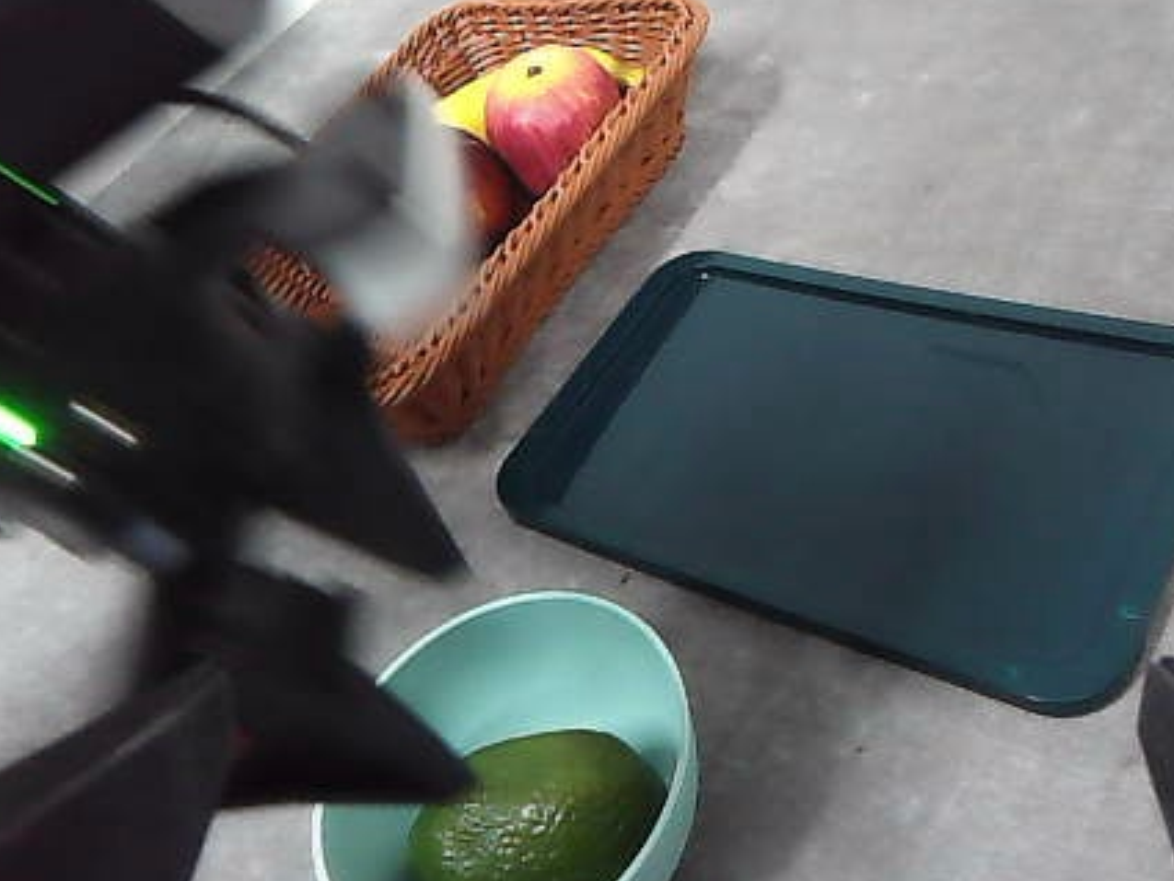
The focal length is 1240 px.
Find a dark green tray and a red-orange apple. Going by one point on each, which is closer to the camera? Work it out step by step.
Dark green tray: pixel (948, 481), depth: about 45.3 cm
Red-orange apple: pixel (548, 95), depth: about 58.7 cm
Comparison: 45.3 < 58.7
Answer: dark green tray
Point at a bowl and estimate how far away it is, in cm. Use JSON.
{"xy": [537, 661], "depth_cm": 41.9}
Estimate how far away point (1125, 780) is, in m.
0.365
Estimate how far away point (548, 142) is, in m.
0.588
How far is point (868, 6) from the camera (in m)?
0.698
